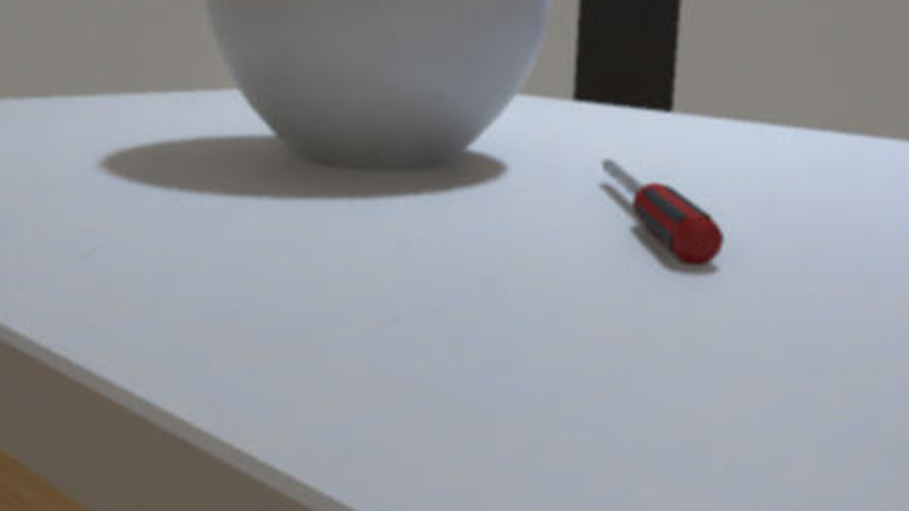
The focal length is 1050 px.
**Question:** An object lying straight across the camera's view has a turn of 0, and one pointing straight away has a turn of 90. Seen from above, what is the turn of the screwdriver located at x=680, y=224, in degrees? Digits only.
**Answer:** 87

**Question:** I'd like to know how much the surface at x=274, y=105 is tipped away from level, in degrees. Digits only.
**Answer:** 54

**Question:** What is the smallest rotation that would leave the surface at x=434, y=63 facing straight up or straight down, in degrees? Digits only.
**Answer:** 70

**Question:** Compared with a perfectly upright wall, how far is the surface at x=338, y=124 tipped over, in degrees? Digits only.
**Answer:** 39

